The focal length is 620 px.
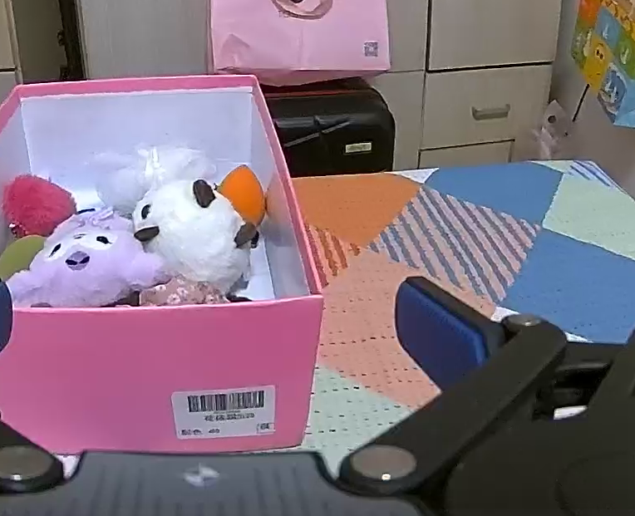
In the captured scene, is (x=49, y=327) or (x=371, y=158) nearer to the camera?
(x=49, y=327)

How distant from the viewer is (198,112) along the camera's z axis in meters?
0.498

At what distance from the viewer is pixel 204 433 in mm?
311

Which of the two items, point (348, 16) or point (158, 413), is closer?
point (158, 413)

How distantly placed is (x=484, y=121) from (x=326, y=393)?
3.809ft

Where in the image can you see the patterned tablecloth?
[564, 249]

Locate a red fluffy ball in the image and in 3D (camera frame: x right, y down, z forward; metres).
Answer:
(36,203), at (-0.207, -0.036, 0.426)

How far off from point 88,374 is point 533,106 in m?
1.360

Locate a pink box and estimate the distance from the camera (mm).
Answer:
(107, 357), 268 mm

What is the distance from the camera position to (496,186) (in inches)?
22.91

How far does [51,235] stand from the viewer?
428mm

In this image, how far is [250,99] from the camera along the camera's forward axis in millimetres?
498

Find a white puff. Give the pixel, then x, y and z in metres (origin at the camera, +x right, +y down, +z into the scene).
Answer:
(149, 166), at (-0.124, -0.067, 0.444)

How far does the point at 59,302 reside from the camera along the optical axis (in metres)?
0.353

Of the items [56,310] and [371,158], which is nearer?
[56,310]

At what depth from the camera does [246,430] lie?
1.033 ft

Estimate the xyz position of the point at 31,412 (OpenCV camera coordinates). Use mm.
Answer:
(-140, 84, 285)

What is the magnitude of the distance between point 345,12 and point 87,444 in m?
0.911

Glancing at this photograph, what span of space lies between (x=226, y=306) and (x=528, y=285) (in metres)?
0.283

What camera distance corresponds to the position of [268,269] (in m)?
0.449

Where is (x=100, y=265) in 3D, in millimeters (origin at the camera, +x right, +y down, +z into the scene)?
(-129, 7, 357)

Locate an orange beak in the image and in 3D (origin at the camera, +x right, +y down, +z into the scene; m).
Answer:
(243,192), at (-0.053, -0.047, 0.438)
